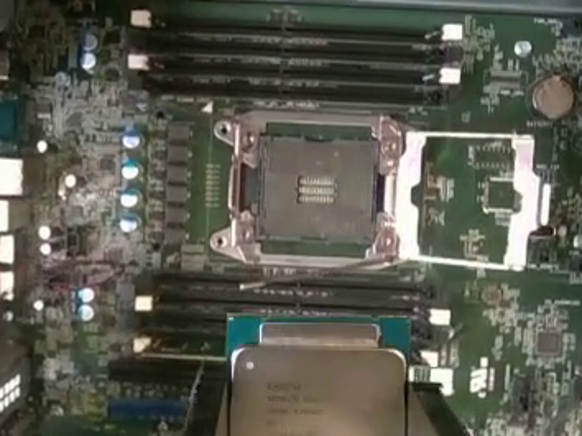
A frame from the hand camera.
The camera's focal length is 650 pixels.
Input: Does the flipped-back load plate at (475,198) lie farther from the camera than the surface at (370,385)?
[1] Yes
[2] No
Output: 1
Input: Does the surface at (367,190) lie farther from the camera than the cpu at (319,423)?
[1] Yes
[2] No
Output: 1
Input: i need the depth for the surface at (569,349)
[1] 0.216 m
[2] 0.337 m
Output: 2
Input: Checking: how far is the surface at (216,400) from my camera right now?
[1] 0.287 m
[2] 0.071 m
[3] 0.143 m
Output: 3
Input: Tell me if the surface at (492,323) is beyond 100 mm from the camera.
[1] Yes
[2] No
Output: 1
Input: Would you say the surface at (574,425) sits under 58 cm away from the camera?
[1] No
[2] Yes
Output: 2
